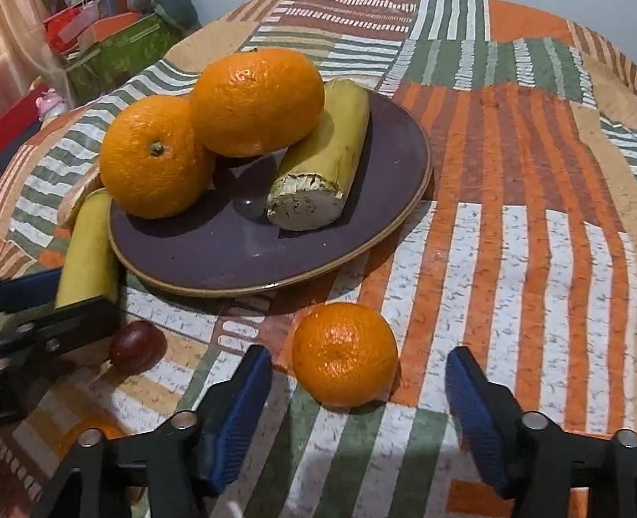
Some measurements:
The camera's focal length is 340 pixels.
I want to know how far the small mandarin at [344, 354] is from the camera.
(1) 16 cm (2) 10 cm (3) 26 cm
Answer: (2) 10 cm
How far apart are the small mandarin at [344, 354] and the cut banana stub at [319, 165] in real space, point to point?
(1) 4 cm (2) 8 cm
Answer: (2) 8 cm
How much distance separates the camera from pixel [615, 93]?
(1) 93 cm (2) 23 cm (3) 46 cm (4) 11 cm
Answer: (2) 23 cm
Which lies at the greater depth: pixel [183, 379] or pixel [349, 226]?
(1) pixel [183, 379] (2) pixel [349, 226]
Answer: (2) pixel [349, 226]
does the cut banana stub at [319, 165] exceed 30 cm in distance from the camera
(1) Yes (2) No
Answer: (2) No
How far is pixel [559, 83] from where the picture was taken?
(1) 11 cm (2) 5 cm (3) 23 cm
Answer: (3) 23 cm
